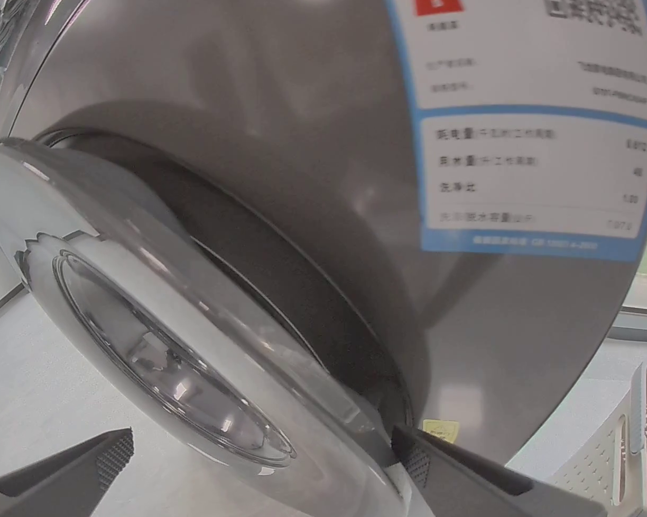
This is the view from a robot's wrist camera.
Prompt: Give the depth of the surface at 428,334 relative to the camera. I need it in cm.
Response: around 9.6cm

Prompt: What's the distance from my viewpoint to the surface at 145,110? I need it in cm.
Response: around 7.8cm

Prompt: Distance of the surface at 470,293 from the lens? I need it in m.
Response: around 0.082m

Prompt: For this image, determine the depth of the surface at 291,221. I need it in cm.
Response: around 8.8cm

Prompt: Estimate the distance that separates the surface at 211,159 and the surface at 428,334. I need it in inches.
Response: around 3.8in

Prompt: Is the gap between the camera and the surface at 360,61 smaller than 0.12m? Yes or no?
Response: yes

